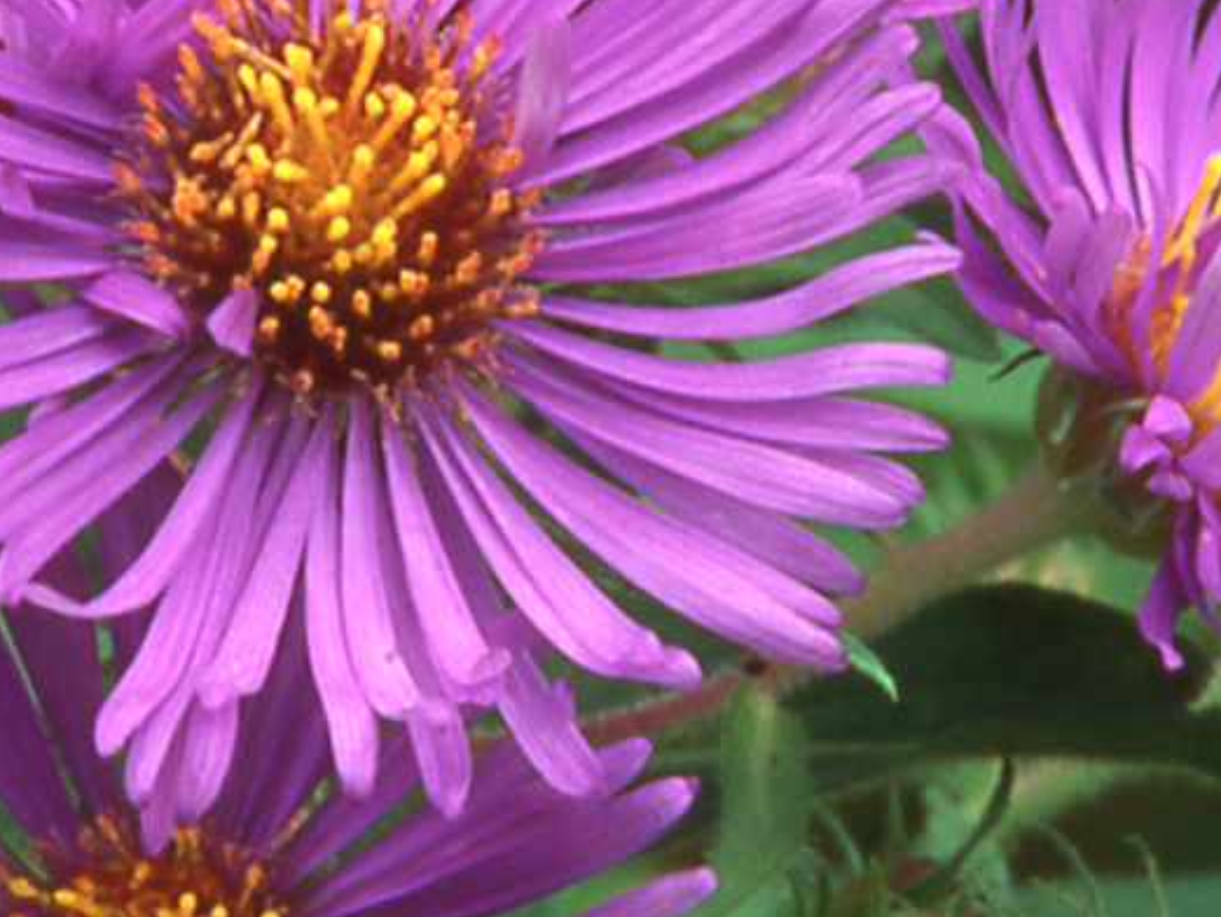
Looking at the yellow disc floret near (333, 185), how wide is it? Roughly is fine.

Approx. 12 mm

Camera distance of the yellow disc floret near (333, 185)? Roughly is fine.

Approx. 138 mm

